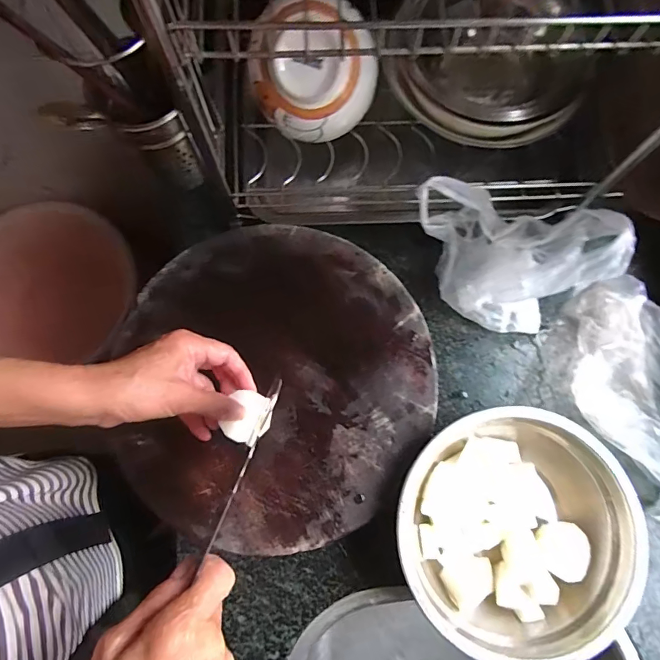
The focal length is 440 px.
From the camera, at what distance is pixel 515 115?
39.3 cm

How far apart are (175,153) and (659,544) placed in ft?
1.911

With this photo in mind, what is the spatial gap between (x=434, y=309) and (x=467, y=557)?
24.9 cm

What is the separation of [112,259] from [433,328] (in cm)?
78.1

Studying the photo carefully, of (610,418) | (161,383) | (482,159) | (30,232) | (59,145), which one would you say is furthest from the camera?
(30,232)

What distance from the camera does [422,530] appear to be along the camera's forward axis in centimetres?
41.4

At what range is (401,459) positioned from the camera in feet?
1.350

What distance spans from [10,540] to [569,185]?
0.575 m

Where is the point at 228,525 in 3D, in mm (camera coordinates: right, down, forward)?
(-91, 176, 388)

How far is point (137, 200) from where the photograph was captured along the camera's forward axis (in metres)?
0.905

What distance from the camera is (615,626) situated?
35.7 cm

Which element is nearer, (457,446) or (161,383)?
(161,383)

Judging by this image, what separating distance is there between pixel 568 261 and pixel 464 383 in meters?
0.157

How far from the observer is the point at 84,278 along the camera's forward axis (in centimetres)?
97.1

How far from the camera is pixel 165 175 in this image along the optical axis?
34.40 inches

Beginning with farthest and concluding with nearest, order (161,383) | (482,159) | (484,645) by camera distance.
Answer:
(482,159) > (484,645) > (161,383)

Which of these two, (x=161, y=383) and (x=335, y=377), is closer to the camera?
(x=161, y=383)

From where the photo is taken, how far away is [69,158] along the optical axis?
0.842 m

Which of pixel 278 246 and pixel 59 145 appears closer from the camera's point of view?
pixel 278 246

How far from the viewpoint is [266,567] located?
1.382 ft

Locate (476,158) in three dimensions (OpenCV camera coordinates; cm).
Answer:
(17.7, -20.7, 53.7)

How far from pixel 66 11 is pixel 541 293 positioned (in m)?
0.429

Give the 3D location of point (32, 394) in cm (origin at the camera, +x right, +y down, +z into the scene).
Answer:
(-20.2, 4.4, 29.7)
